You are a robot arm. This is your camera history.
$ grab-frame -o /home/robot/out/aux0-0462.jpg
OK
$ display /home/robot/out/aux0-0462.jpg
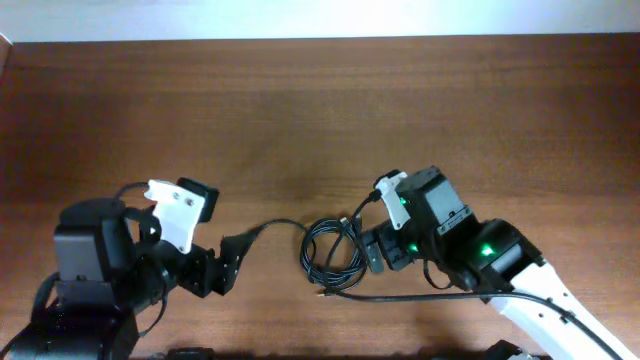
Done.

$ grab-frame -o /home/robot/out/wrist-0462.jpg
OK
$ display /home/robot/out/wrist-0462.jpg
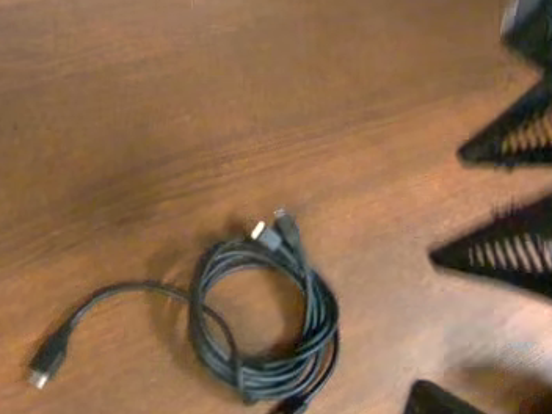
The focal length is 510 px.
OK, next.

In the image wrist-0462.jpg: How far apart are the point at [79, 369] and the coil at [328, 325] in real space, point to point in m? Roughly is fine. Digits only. 0.21
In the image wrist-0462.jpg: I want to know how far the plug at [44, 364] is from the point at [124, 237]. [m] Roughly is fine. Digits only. 0.12
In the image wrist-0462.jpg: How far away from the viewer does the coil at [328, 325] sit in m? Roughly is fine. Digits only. 0.44
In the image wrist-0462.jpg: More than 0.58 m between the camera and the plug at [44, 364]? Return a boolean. False
